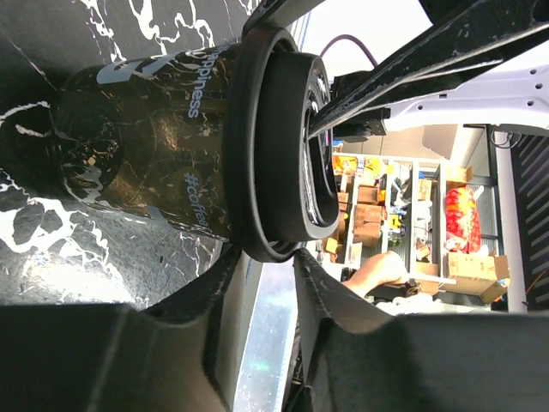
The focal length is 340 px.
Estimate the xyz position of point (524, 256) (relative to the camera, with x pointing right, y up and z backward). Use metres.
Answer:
(2.581, -0.488, -3.430)

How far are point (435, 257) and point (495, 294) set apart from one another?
0.717m

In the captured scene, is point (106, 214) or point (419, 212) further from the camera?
point (419, 212)

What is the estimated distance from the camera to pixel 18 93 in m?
0.123

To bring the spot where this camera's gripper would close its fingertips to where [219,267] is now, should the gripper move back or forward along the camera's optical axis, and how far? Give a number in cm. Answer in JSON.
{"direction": "back", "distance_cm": 3.9}

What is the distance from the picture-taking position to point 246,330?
16.73 inches

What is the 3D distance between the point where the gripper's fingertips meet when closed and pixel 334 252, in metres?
3.767

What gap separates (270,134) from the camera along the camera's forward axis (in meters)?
0.100

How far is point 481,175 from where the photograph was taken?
4076 millimetres

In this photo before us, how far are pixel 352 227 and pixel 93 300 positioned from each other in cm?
377.1

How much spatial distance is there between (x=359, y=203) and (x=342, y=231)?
0.390 meters

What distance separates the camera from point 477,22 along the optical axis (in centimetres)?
9.5

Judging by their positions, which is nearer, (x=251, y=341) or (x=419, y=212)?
(x=251, y=341)

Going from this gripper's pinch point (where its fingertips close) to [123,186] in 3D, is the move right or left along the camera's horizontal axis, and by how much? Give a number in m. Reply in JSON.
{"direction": "left", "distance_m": 0.055}

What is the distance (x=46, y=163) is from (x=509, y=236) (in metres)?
4.307

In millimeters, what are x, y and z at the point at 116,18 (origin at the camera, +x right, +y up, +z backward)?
(-80, 95, -166)

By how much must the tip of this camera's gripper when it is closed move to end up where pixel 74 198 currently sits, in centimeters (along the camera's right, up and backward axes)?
(-9.1, 2.4, -0.3)

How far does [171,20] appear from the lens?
0.210m

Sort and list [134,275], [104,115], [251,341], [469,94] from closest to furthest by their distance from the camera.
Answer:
[104,115]
[134,275]
[469,94]
[251,341]

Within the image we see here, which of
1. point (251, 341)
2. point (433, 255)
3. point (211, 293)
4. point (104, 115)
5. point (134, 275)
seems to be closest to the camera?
point (211, 293)

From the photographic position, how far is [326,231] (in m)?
0.130

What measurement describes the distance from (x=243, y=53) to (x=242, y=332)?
0.368 m

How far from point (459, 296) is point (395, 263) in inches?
126.77

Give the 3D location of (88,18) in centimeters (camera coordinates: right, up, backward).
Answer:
(-8.5, 8.6, -15.0)

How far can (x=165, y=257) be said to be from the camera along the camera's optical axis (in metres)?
0.233

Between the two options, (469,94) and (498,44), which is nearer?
(498,44)

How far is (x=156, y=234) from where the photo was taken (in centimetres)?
22.1
